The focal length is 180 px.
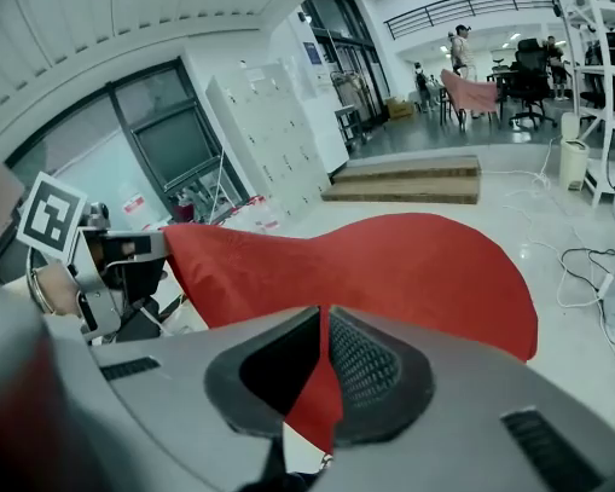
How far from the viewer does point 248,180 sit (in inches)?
79.93

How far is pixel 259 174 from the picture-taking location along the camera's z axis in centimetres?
176.2

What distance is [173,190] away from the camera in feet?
5.79

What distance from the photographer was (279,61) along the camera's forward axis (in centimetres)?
182.7

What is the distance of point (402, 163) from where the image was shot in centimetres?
173.6

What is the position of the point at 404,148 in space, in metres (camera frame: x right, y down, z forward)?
(1.209, -1.214, 1.885)

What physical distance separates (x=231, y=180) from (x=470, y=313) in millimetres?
2617

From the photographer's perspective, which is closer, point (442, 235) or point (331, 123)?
point (442, 235)

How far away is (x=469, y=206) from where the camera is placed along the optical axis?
3.552 feet

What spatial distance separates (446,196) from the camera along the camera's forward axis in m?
1.20

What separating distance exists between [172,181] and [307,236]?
1.65m

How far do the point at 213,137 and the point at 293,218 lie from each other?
1.41 m

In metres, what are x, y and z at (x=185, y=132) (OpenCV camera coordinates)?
(-1.503, -1.299, 1.730)

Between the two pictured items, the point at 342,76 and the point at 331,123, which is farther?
the point at 342,76

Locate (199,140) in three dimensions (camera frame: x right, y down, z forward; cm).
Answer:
(-136.3, -124.8, 187.3)

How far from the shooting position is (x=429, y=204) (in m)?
1.32

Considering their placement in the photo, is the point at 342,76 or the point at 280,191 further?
the point at 342,76

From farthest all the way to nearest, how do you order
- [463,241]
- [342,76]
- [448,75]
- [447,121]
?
[342,76], [447,121], [448,75], [463,241]

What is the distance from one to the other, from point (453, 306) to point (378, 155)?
2.30 metres

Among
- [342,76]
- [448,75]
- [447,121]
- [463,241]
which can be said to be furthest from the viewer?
[342,76]

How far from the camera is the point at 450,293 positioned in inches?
8.83

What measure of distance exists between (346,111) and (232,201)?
2.21 m

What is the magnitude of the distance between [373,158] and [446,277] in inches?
88.57
